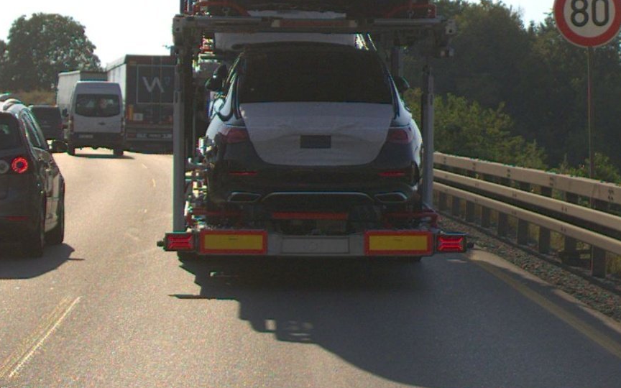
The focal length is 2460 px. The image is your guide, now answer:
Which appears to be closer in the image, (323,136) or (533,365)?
(533,365)

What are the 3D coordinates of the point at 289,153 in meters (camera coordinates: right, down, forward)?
(-0.17, -0.33, 20.00)

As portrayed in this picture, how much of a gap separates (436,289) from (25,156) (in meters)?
5.08

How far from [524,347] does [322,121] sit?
4.47m

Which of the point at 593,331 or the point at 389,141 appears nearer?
the point at 593,331

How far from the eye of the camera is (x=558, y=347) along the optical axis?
631 inches

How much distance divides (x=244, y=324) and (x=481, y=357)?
249 cm

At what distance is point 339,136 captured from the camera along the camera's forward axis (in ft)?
65.5

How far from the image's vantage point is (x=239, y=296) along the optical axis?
20.0 m

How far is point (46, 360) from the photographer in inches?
585

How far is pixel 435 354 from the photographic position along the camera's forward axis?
51.1 feet

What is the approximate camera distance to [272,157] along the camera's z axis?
65.8 ft

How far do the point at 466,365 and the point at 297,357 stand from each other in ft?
3.47

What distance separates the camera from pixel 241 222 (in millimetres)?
20698

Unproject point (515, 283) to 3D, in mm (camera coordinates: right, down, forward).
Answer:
(1793, 778, 21520)

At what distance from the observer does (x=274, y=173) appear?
65.3ft

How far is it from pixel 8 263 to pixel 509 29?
5625 mm

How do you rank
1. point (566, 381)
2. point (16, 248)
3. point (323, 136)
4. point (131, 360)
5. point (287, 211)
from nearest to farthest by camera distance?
point (566, 381)
point (131, 360)
point (323, 136)
point (287, 211)
point (16, 248)

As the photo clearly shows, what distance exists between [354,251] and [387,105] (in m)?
1.24

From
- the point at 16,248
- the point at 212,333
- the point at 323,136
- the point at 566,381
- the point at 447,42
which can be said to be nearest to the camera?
the point at 566,381

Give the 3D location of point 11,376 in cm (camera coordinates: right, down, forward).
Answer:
(-168, 101, 1383)

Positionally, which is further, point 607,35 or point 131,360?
point 607,35

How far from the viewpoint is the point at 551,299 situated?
19775mm
